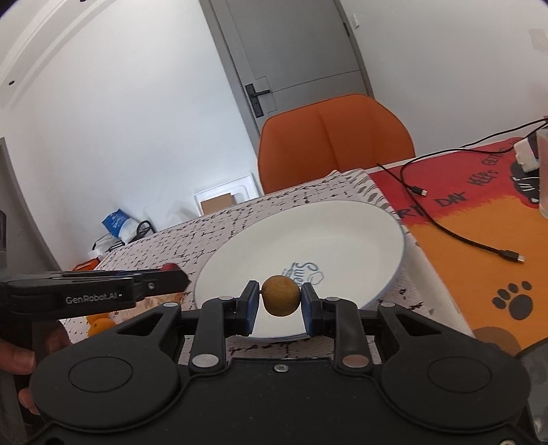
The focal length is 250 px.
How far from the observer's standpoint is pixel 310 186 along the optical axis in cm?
50.0

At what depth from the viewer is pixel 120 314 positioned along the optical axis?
302 mm

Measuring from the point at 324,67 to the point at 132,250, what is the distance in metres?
1.525

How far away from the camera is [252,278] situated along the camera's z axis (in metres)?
0.278

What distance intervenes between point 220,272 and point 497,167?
1.565ft

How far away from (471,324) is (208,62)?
1823 millimetres

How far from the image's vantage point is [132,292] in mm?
134

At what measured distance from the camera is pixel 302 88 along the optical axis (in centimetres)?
147.4

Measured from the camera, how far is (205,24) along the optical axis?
1.270 metres

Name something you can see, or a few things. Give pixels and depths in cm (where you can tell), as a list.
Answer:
- small round brownish-tan fruit (282, 296): 12.3 cm
- black USB cable (456, 236)
- red fruit (170, 266)

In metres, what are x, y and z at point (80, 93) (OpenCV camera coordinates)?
(-1.664, -1.098, 1.401)

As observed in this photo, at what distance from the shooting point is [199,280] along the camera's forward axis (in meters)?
0.246

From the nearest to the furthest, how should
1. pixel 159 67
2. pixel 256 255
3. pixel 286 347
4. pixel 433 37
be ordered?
pixel 286 347, pixel 256 255, pixel 433 37, pixel 159 67

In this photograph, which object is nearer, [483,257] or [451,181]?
[483,257]

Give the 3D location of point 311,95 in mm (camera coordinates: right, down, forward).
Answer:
(195, -843, 1495)

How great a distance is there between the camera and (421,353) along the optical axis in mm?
54

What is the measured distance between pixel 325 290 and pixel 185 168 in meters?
1.735

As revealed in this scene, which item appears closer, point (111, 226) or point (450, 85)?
point (450, 85)
